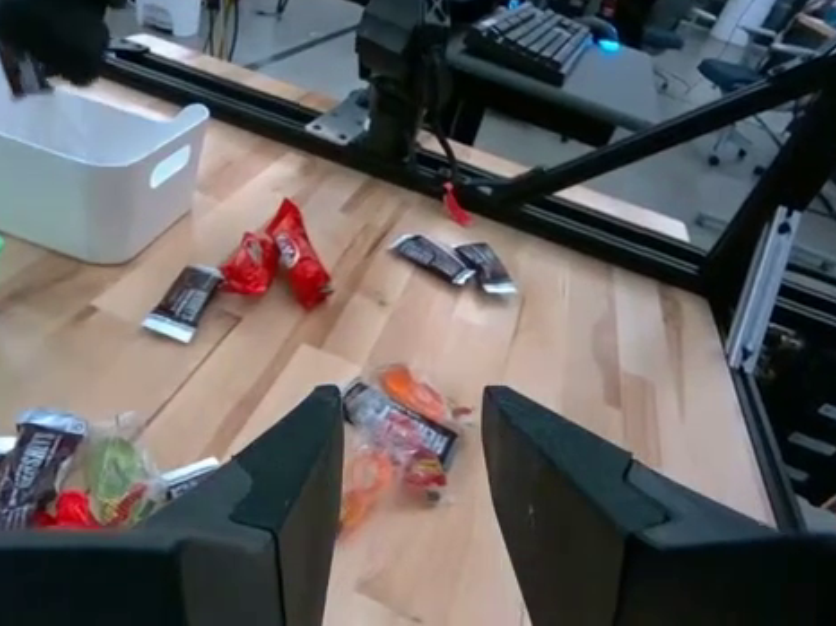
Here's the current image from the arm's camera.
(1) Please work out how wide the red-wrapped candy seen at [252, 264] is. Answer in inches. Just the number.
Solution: 1.5
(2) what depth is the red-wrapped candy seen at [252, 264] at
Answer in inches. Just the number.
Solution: 16.0
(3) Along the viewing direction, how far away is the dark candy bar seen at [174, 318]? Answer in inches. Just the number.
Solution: 14.5
